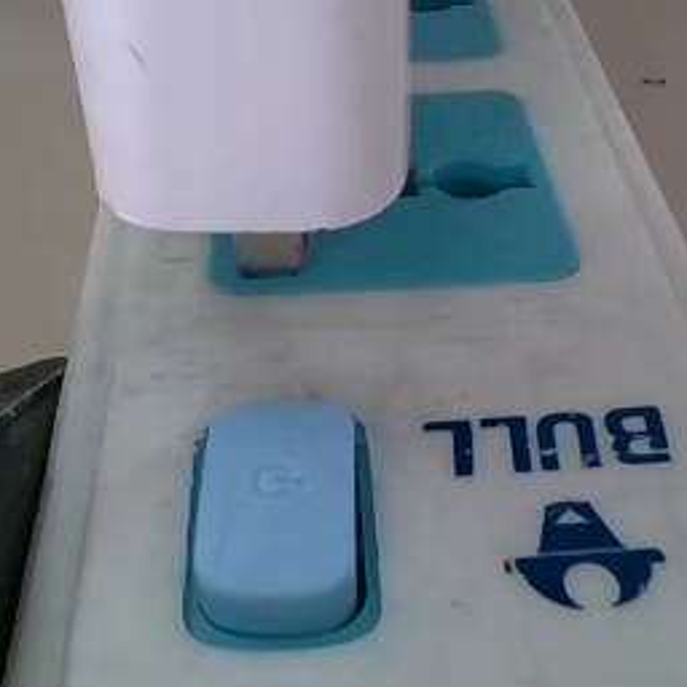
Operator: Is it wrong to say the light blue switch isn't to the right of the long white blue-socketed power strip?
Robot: No
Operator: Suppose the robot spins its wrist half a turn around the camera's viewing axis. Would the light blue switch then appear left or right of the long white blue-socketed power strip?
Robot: Right
